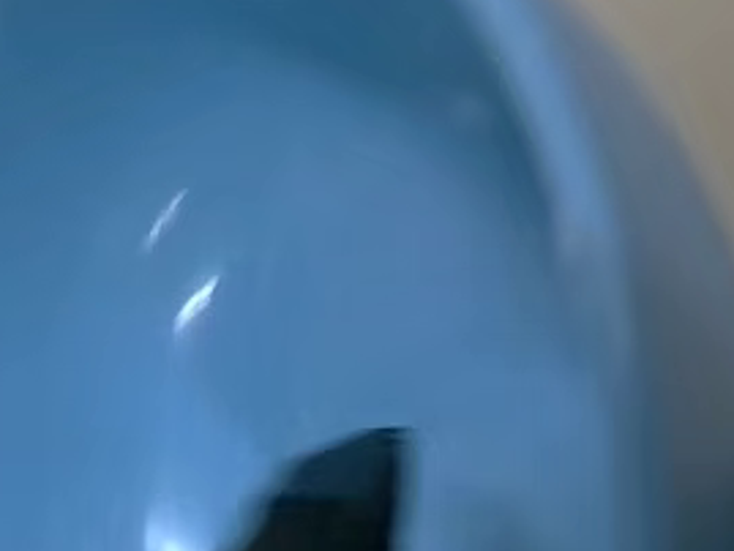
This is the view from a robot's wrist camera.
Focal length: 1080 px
**Depth to the surface at (31, 28), please. Answer in inches.**
5.7 inches.

**Depth of the surface at (126, 235) from the viewer (inches)?**
6.7 inches.

**Which of the surface at (285, 178) and the surface at (121, 470) is at the greater distance from the camera?**
The surface at (121, 470).

**Report the depth value at the surface at (227, 181). Answer in inches.**
6.2 inches.

